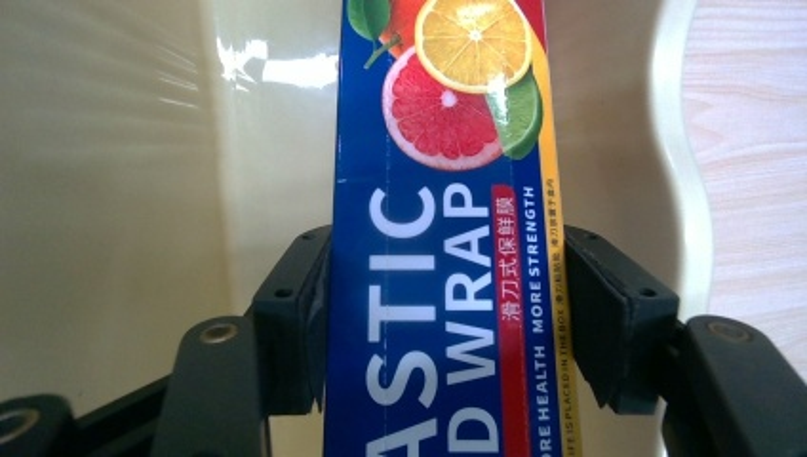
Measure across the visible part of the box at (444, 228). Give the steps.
Real span ≈ 4.9 cm
Endpoints: (334, 228), (560, 228)
Apparent span = 560 - 334 = 226 px
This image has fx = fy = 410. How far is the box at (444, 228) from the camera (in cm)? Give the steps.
Distance = focal length * real span / apparent span = 410 * 4.9 / 226 = 8.9 cm
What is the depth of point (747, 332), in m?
0.07
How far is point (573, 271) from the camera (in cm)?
8.6
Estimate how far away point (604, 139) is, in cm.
12.0
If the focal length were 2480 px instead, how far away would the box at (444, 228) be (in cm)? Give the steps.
Distance = focal length * real span / apparent span = 2480 * 4.9 / 226 = 53.8 cm
